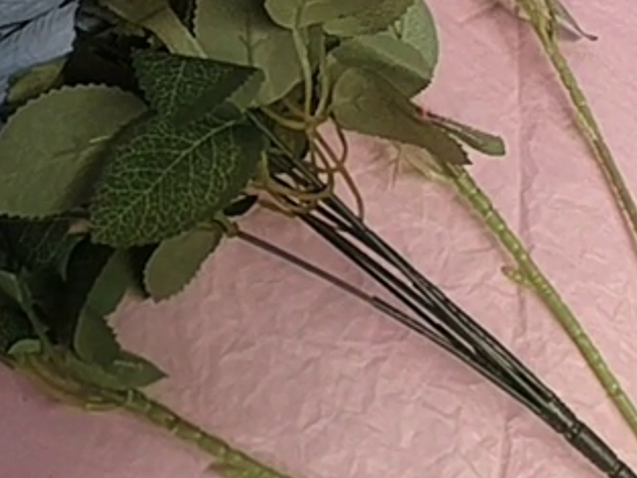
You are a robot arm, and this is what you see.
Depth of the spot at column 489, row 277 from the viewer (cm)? About 26 centimetres from the camera.
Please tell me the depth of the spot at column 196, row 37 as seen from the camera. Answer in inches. Estimated at 8 inches.
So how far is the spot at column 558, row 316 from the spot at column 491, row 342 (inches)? ~2 inches
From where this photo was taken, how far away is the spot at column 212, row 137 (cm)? It's about 17 centimetres away.
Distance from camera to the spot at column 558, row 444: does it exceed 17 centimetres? yes
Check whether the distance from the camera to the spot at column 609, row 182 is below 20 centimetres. no
